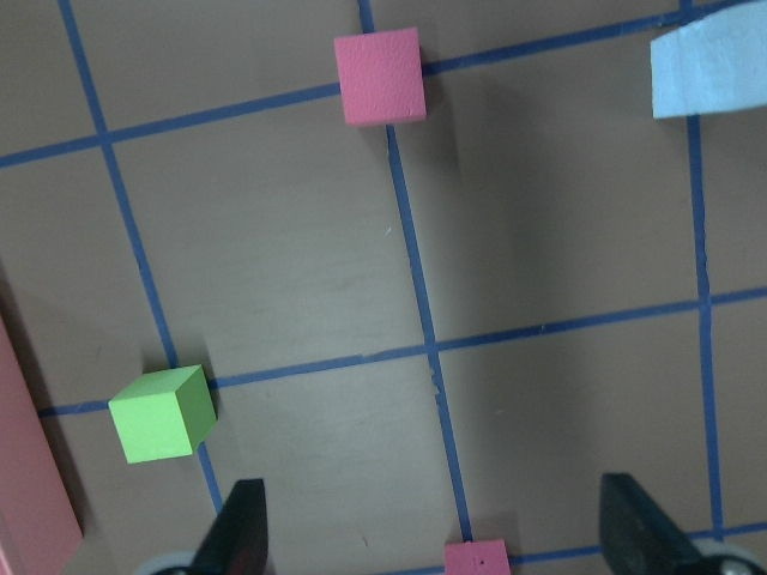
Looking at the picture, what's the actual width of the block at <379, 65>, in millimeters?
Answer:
roughly 58mm
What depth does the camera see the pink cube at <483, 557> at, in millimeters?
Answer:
roughly 530mm
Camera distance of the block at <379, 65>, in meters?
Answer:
roughly 0.394m
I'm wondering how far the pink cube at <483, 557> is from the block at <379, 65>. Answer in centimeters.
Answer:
roughly 44.7cm
